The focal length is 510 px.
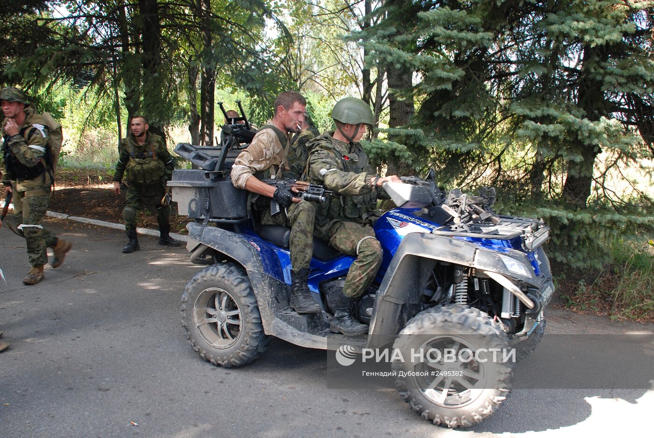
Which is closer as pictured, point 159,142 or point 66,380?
point 66,380

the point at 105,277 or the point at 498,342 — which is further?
the point at 105,277

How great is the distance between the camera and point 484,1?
5320 millimetres

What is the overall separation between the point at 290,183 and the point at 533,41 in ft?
11.5

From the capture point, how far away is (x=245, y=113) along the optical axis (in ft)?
31.8

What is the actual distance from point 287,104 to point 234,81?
4441mm

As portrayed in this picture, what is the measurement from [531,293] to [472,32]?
3.49 meters

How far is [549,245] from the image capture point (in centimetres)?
561

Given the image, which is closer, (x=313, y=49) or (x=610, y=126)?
(x=610, y=126)

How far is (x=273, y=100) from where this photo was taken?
27.6ft

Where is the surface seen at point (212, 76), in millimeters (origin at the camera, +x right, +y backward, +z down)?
(-2168, -9656, -2685)

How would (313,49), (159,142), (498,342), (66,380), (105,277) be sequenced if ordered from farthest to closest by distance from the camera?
(313,49)
(159,142)
(105,277)
(66,380)
(498,342)

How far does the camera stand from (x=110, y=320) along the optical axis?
499cm

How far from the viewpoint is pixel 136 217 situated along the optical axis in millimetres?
7676

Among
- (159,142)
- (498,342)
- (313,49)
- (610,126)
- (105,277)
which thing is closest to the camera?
(498,342)

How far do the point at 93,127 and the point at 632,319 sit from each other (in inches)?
440

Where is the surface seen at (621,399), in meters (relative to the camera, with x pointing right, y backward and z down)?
(2.11, -3.67, 1.30)

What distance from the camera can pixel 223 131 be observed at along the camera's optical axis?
4270 millimetres

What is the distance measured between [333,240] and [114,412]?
6.22 feet

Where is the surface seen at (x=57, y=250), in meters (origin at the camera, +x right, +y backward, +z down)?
(-3.24, -6.14, 0.38)

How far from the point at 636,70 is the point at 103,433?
5.50 m

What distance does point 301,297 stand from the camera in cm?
388

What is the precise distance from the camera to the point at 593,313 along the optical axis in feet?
17.8
